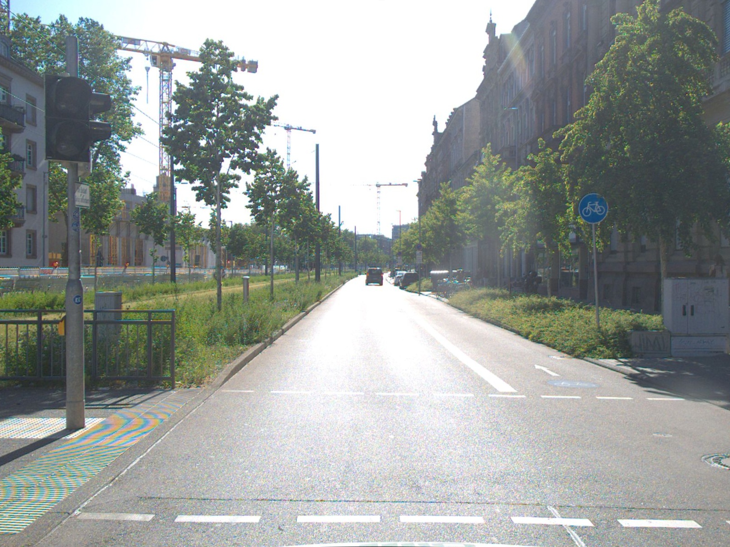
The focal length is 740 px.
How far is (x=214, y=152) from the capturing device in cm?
1656

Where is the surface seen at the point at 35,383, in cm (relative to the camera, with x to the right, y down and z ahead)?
(-435, 139, 981)

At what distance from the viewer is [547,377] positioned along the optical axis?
11.2m

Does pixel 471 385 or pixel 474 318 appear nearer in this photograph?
pixel 471 385

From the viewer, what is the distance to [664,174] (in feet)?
47.2

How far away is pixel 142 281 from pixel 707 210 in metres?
38.3

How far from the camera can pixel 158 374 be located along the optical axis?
996 centimetres

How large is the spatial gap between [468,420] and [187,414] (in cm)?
296

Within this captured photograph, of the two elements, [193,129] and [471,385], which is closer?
[471,385]

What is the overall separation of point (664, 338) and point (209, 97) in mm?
10418

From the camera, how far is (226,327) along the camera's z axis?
1397 centimetres

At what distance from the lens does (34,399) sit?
8717 millimetres

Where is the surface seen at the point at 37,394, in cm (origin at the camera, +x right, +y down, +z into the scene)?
(-397, 140, 900)

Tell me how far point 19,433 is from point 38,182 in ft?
179

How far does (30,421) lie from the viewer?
24.3 feet

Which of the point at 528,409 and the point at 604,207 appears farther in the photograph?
the point at 604,207

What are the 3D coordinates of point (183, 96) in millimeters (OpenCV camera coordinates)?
(-3899, -3613, 15840)

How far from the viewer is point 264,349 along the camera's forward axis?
1416 centimetres

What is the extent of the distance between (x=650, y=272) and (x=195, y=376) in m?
21.7

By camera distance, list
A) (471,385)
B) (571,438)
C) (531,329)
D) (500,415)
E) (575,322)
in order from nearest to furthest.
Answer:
(571,438) < (500,415) < (471,385) < (575,322) < (531,329)

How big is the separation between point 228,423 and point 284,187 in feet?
62.2

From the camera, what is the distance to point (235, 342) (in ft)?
45.9

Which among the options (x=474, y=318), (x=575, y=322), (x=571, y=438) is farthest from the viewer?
(x=474, y=318)
